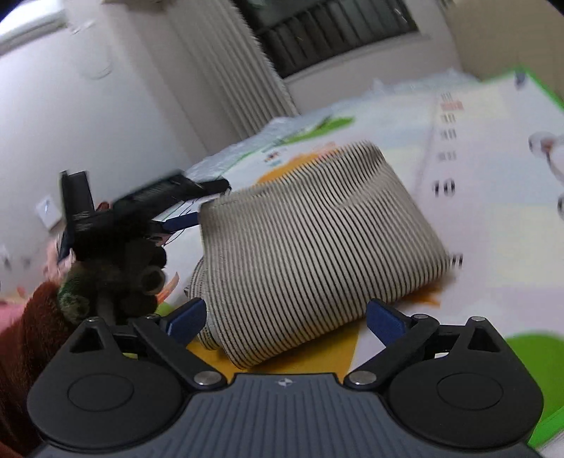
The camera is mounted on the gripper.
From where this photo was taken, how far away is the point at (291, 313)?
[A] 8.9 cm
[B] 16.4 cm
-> [B]
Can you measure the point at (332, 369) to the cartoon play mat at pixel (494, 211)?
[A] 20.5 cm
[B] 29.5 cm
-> [A]
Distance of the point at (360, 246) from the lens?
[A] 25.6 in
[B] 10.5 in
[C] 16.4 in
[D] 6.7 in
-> [D]
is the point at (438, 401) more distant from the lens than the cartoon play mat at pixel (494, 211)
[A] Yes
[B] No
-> [B]
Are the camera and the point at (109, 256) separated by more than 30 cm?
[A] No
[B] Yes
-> [A]
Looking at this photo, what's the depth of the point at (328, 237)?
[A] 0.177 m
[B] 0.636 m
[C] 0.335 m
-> [A]
